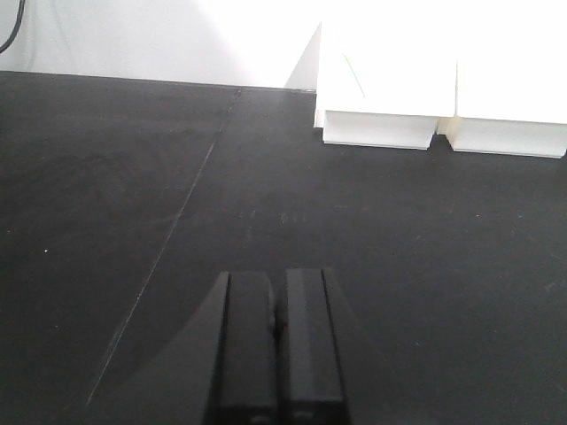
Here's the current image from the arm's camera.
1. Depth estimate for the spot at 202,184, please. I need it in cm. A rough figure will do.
46 centimetres from the camera.
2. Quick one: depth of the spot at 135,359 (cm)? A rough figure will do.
Close to 28 centimetres.
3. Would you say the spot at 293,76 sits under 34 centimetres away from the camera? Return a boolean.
false
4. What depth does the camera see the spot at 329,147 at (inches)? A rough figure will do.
Somewhere near 21 inches.
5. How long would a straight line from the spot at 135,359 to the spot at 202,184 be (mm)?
About 213 millimetres, straight-line.
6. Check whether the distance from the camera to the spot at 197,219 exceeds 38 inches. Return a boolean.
false
